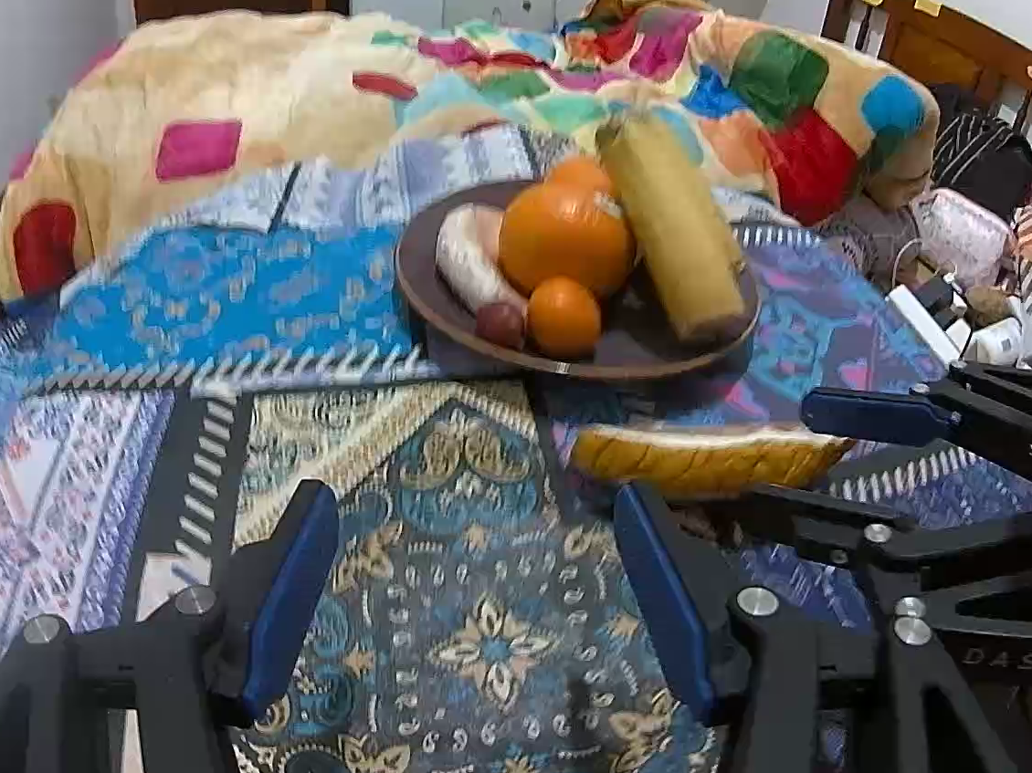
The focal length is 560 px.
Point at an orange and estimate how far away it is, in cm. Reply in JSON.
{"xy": [565, 325], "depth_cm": 22.7}
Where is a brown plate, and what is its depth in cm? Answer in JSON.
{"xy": [637, 346], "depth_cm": 25.1}
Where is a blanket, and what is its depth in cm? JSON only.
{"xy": [205, 102], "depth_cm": 53.0}
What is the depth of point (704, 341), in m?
0.237
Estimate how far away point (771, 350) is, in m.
0.267
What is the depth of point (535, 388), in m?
0.241
